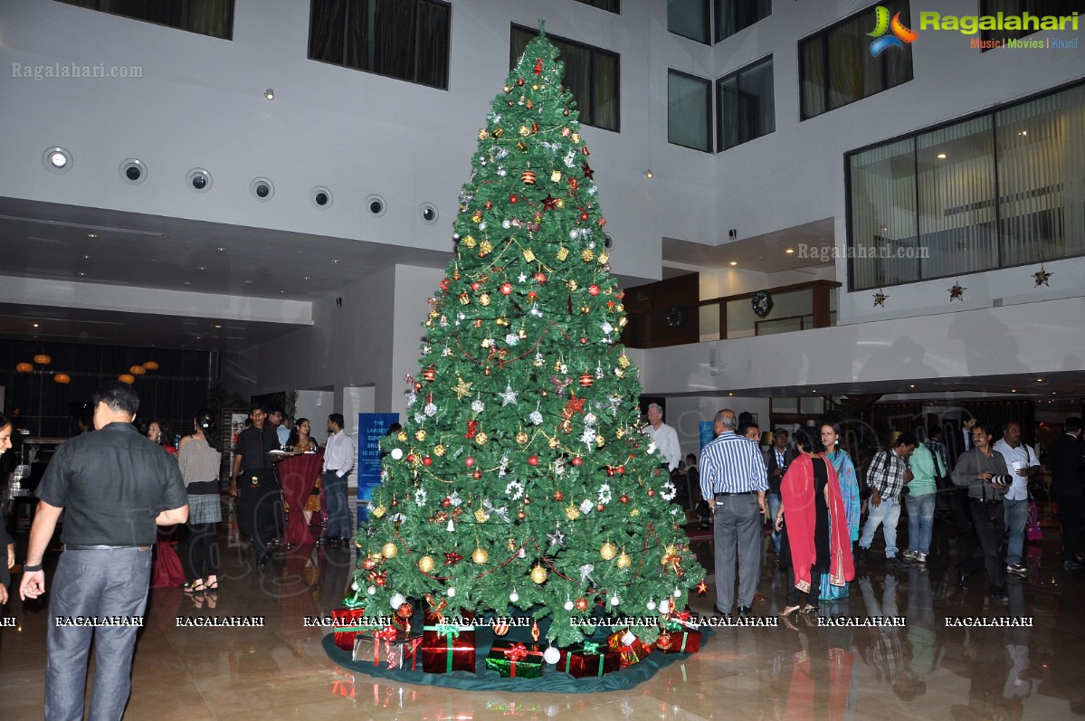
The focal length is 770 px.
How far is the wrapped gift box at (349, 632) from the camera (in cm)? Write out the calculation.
Endpoints: (347, 607), (347, 651)
Real size ≈ 29.4 cm
Size in pixels = 651 - 607 = 44 px
Distance = focal length * real size / size in pixels = 770 * 29.4 / 44 = 514.5 cm
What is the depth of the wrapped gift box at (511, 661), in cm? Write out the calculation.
Endpoints: (485, 660), (544, 664)
Real size ≈ 34.8 cm
Size in pixels = sqrt((544 - 485)^2 + (664 - 660)^2) = 59 px
Distance = focal length * real size / size in pixels = 770 * 34.8 / 59 = 454.2 cm
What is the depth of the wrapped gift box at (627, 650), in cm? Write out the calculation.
Endpoints: (619, 630), (637, 662)
Real size ≈ 22.8 cm
Size in pixels = sqrt((637 - 619)^2 + (662 - 630)^2) = 37 px
Distance = focal length * real size / size in pixels = 770 * 22.8 / 37 = 474.5 cm
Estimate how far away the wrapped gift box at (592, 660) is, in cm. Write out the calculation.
Endpoints: (556, 665), (620, 663)
Real size ≈ 38.4 cm
Size in pixels = sqrt((620 - 556)^2 + (665 - 663)^2) = 64 px
Distance = focal length * real size / size in pixels = 770 * 38.4 / 64 = 462.0 cm
